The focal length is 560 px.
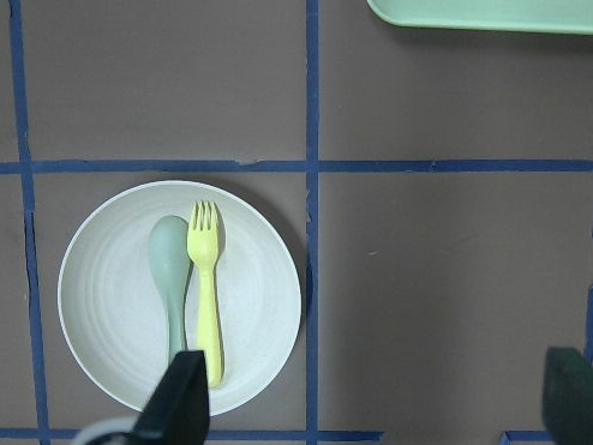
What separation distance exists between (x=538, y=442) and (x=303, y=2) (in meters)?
0.422

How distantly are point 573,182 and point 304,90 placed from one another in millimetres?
233

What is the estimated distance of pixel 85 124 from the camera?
47.3 centimetres

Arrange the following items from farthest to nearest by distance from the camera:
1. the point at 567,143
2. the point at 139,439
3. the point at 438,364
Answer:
the point at 438,364, the point at 567,143, the point at 139,439

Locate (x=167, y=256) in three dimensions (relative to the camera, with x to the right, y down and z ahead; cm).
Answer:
(-10.4, 2.7, 46.1)

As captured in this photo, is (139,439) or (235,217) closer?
(139,439)

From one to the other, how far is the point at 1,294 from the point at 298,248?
25.8 cm

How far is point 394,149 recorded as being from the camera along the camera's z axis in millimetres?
456

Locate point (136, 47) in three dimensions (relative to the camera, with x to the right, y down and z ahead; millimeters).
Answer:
(-128, -141, 462)

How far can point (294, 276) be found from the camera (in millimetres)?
458

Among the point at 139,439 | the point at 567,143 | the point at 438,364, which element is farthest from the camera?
the point at 438,364

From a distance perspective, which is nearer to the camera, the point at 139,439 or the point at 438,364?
the point at 139,439

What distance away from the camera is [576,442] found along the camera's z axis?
120 millimetres

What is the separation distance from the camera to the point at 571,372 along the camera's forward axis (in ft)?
0.408

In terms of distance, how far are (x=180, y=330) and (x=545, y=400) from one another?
38.1 centimetres

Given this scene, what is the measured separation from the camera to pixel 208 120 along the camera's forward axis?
46.5cm

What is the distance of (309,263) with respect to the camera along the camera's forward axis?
1.555ft

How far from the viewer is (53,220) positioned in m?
0.486

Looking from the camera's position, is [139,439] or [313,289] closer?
[139,439]

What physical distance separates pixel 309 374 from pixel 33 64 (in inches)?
13.54

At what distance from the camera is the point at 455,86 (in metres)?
0.446

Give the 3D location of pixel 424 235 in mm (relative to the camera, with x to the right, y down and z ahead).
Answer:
(107, 11, 463)

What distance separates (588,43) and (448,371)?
292mm
